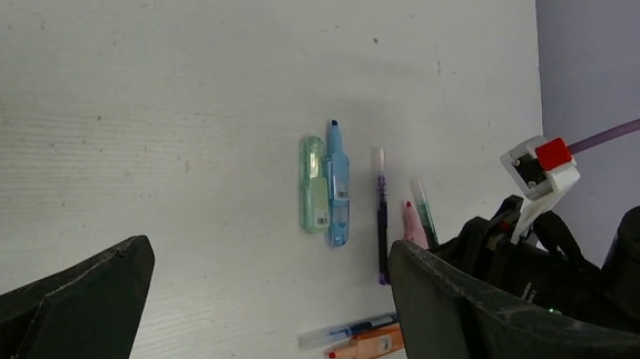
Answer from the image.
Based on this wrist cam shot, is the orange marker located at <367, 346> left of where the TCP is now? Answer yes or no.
no
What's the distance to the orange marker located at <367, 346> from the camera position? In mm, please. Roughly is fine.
419
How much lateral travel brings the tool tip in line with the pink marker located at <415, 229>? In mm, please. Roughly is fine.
145 right
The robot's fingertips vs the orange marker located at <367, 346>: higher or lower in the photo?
higher
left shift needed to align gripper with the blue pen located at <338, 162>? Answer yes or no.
no
